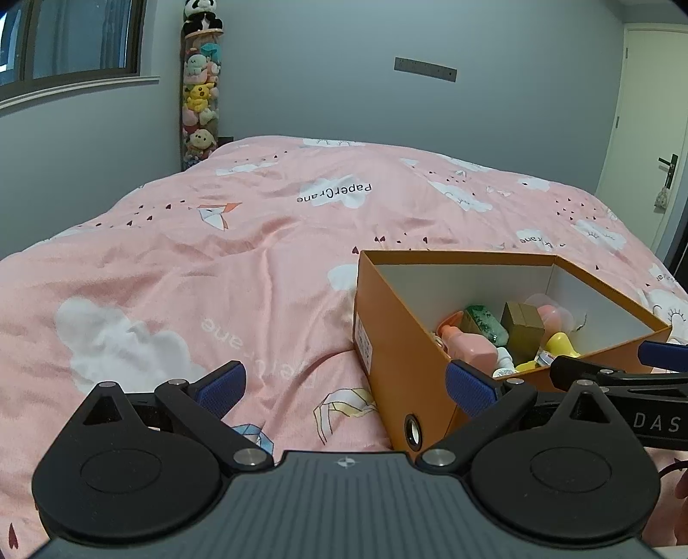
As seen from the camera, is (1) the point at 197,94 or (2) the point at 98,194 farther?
(1) the point at 197,94

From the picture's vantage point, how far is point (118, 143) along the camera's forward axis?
4.113 ft

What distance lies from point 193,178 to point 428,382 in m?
0.763

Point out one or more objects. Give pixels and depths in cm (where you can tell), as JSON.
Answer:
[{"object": "white door", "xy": [645, 129]}, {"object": "pink bedspread", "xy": [215, 258], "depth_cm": 40.7}]

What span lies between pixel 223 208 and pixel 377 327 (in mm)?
440

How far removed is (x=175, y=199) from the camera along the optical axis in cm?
59.5

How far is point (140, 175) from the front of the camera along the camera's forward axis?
152.3 cm

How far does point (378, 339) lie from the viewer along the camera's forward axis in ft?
0.882

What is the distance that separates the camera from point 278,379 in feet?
1.003

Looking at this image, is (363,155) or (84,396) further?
(363,155)

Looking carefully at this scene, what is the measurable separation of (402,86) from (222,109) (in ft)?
4.080

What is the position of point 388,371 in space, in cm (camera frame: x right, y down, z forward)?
(3.4, 6.9, 25.0)

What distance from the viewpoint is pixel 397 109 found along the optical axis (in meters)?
1.890

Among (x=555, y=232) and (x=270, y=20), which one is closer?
(x=555, y=232)

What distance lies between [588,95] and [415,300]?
8.575 ft

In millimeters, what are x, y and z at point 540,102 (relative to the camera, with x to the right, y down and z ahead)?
(1403, -1318, 1717)

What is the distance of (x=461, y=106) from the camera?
1835 millimetres

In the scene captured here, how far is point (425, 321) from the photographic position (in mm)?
378
